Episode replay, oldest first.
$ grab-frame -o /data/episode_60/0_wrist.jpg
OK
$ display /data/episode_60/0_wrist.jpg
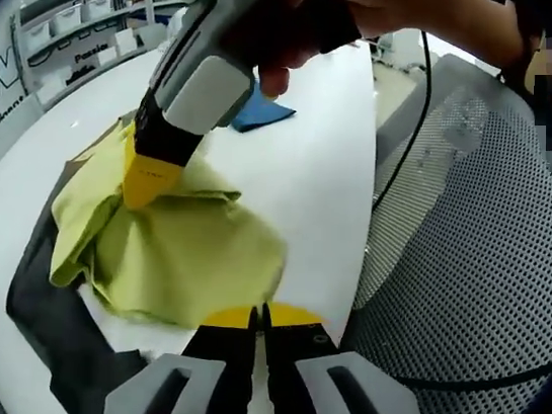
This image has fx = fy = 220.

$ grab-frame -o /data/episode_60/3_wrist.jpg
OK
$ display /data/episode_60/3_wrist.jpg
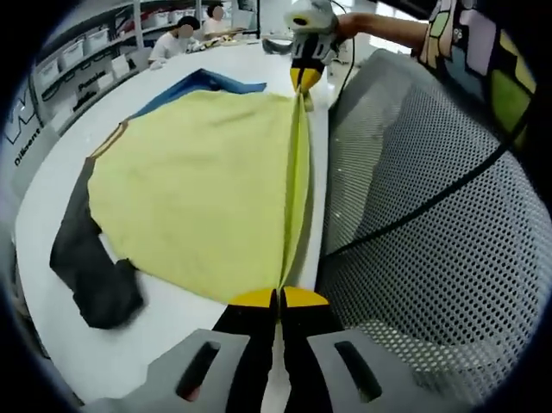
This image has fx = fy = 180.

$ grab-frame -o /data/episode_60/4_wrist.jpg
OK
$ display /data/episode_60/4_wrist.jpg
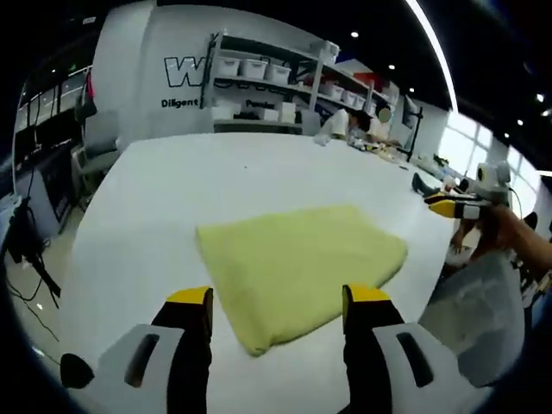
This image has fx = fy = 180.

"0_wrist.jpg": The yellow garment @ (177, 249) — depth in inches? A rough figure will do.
5
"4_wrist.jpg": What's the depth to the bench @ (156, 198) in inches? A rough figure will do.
14
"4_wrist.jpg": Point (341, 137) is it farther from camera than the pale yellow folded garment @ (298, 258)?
yes
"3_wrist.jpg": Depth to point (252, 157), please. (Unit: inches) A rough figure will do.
8
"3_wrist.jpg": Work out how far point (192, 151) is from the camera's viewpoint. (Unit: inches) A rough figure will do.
8
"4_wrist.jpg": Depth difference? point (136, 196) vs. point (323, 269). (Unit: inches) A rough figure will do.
3
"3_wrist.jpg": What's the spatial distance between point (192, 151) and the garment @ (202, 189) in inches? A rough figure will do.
3
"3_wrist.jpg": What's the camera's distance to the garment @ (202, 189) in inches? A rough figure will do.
7
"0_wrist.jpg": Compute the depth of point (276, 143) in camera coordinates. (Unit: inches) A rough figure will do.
9
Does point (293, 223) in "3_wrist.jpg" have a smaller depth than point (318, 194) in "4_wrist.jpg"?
yes
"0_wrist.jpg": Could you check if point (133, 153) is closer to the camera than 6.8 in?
yes
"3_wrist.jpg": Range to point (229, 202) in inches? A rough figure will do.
6
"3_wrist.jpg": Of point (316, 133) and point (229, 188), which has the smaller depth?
point (229, 188)
